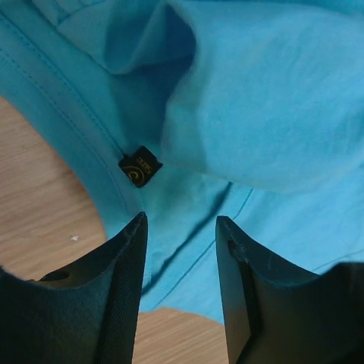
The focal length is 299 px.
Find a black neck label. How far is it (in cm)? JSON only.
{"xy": [139, 167], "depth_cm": 12.8}
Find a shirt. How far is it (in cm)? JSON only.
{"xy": [288, 114], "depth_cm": 12.7}
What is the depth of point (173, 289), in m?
0.202
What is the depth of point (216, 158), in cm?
13.0
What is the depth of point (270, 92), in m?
0.114
